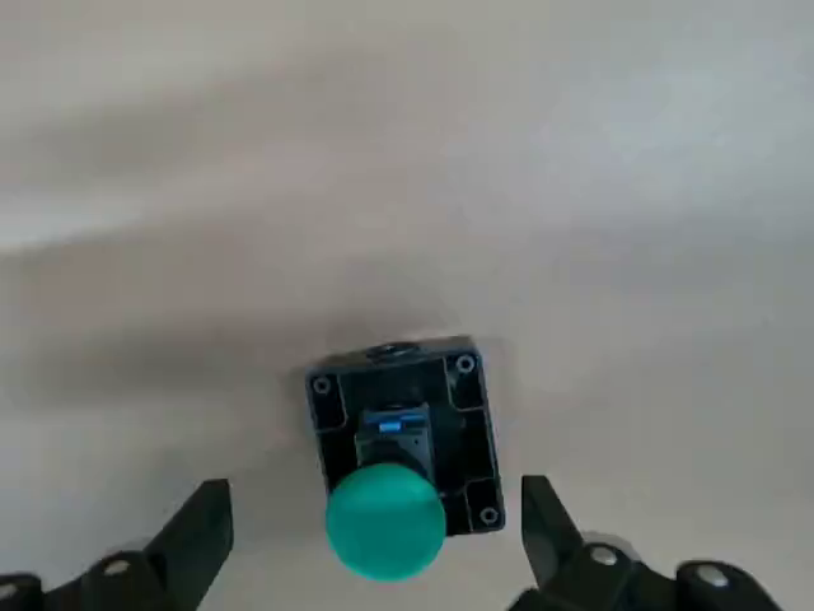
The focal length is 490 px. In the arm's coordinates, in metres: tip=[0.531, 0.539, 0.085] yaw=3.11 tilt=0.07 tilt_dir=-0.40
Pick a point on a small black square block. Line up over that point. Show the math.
Small black square block: at (406, 428)
Going straight down, the gripper lands at: (386, 464)
Error right in the picture: about 0.005 m
Error up in the picture: about 0.004 m
Picture right, in the arm's axes = (cos(yaw), sin(yaw)) = (cos(3.11), sin(3.11)) = (-1.000, 0.032)
Picture up, in the arm's axes = (-sin(yaw), cos(yaw)) = (-0.032, -1.000)
Move = error right * picture right + error up * picture up = 0.005 * (-1.000, 0.032) + 0.004 * (-0.032, -1.000) = (-0.005, -0.004) m
Target = tip + move = (0.531, 0.539) + (-0.005, -0.004) = (0.526, 0.535) m
Distance to move = sqrt((-0.005)^2 + (-0.004)^2) = 0.006 m
Lined up to begin with (within 0.02 m)? 0.006 < 0.02, so yes
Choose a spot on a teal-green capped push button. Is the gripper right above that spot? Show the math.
Teal-green capped push button: at (386, 519)
Going straight down, the gripper lands at: (386, 464)
Error right in the picture: about 0.001 m
Error up in the picture: about -0.016 m
Picture right, in the arm's axes = (cos(yaw), sin(yaw)) = (cos(3.11), sin(3.11)) = (-1.000, 0.032)
Picture up, in the arm's axes = (-sin(yaw), cos(yaw)) = (-0.032, -1.000)
Move = error right * picture right + error up * picture up = 0.001 * (-1.000, 0.032) + (-0.016) * (-0.032, -1.000) = (0.000, 0.016) m
Target = tip + move = (0.531, 0.539) + (0.000, 0.016) = (0.531, 0.555) m
Distance to move = sqrt(0.000^2 + 0.016^2) = 0.016 m
Lined up (within 0.02 m)? 0.016 < 0.02, so yes
